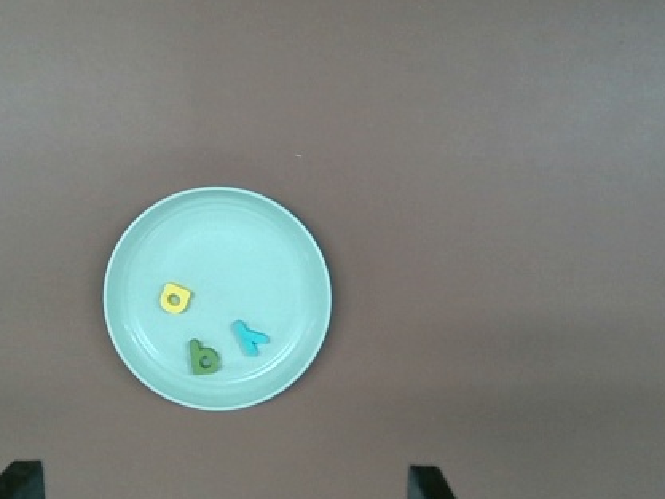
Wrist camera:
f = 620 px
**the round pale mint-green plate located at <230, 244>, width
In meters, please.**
0.198m

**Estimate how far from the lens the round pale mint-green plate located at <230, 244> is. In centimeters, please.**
55.3cm

